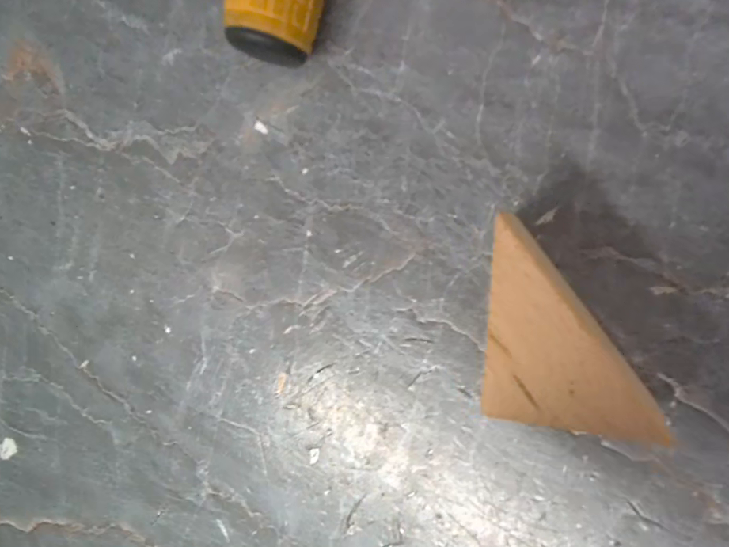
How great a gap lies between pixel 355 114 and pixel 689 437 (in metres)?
0.118

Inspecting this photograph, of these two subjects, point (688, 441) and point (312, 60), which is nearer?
point (688, 441)

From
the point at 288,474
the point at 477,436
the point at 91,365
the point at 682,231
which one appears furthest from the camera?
the point at 91,365

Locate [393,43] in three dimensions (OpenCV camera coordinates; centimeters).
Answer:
(0.9, -5.5, 14.4)

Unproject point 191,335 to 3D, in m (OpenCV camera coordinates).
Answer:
(-0.049, 0.018, 0.173)

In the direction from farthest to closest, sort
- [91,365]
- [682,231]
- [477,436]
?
[91,365]
[477,436]
[682,231]

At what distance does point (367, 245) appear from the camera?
15.0cm

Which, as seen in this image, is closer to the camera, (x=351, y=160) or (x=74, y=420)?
(x=351, y=160)

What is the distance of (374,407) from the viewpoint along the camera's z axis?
15.2cm

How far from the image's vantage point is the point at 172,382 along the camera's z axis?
0.177 m

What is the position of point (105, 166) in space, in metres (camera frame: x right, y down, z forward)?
(-0.072, -0.028, 0.180)

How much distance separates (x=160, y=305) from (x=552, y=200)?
0.119 meters

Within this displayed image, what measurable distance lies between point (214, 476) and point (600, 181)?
13.8cm

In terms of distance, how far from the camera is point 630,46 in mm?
121

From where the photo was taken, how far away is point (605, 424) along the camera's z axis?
0.372 ft

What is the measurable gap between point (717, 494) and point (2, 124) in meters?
0.228

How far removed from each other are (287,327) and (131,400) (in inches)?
2.28

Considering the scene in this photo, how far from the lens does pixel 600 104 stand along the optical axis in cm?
12.4

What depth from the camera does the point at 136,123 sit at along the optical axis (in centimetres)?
17.5

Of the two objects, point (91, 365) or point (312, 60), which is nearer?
point (312, 60)

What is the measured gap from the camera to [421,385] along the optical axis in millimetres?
146

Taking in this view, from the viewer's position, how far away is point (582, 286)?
0.420ft

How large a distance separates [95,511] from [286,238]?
0.108 metres
